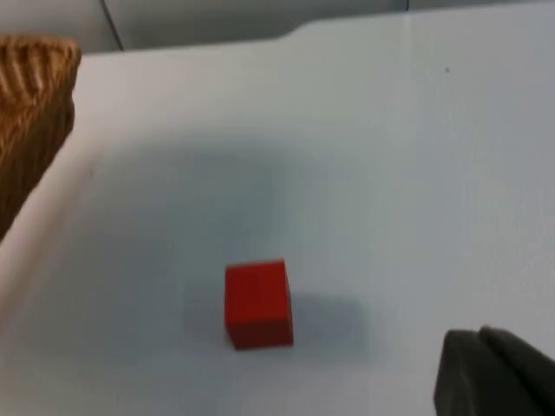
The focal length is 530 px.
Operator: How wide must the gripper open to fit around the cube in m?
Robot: 0.051m
